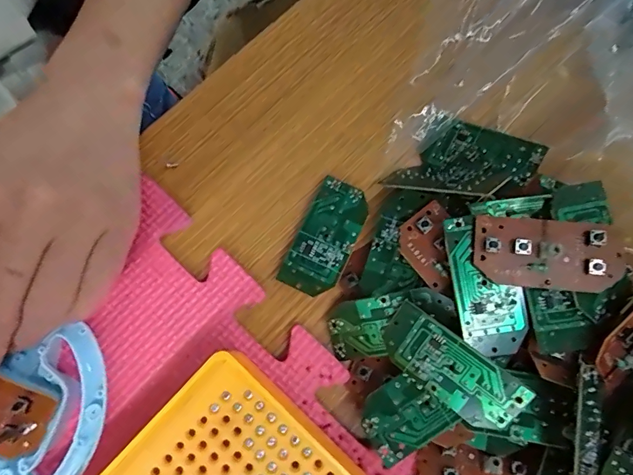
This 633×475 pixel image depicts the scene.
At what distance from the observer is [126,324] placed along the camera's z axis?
0.677 ft

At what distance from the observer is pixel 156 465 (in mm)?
183

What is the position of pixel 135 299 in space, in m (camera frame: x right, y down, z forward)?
(-0.088, 0.030, 0.208)

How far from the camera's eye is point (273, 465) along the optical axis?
182mm

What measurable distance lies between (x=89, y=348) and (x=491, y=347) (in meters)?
0.17

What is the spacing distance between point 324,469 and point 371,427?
1.04 inches

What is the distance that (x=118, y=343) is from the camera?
0.671 ft

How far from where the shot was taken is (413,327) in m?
0.18

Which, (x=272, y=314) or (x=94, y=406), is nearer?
(x=94, y=406)

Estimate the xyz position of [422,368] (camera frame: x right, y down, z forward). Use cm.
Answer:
(4.7, 5.7, 18.4)

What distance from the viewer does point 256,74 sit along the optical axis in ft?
0.81

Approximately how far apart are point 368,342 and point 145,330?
10.7 centimetres

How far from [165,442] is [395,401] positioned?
0.10m

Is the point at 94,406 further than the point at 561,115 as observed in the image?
No

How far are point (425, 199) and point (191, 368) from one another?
138 millimetres

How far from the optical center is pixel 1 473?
0.597 feet

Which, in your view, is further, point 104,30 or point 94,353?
point 104,30

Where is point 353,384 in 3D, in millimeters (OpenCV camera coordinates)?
(18, 71, 204)

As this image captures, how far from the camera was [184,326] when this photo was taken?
8.13 inches

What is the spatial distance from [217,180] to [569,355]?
0.632 feet

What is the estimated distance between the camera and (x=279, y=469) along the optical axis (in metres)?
0.18
